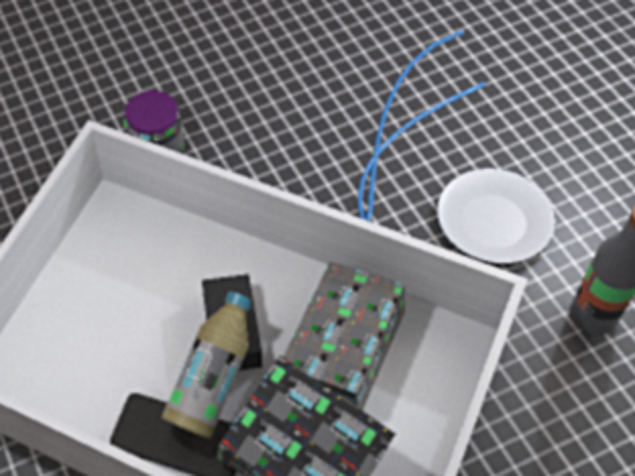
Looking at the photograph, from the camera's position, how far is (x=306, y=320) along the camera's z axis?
1274 mm

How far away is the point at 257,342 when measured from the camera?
4.186ft

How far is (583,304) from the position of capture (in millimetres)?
1323

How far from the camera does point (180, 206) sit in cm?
142.9

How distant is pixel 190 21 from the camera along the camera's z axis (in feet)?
5.361

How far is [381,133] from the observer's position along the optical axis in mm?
1516

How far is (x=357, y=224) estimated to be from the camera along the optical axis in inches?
50.77

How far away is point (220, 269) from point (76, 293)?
0.197 m

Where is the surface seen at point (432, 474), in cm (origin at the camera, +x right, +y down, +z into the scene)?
(13.1, 27.6, 124.5)

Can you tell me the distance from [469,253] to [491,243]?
0.152 ft

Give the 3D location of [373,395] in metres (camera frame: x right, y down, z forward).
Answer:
(0.066, 0.193, 1.295)

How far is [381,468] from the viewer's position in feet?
4.087

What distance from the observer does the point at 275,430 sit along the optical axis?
1133mm

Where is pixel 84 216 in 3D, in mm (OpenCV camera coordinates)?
(-328, -29, 1420)
